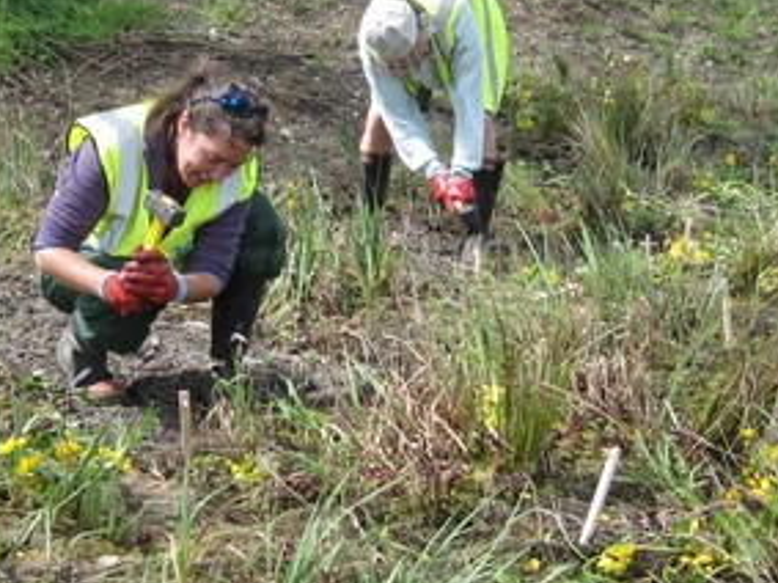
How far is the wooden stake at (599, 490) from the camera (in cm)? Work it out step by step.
Opposite edges: (617, 446), (583, 547)
Physical span: about 21.9 cm
Span in the image = sqrt((617 - 583)^2 + (547 - 446)^2) = 107 px
Focal length: about 1840 px
Depth = focal length * physical span / span in the image = 1840 * 21.9 / 107 = 376.6 cm
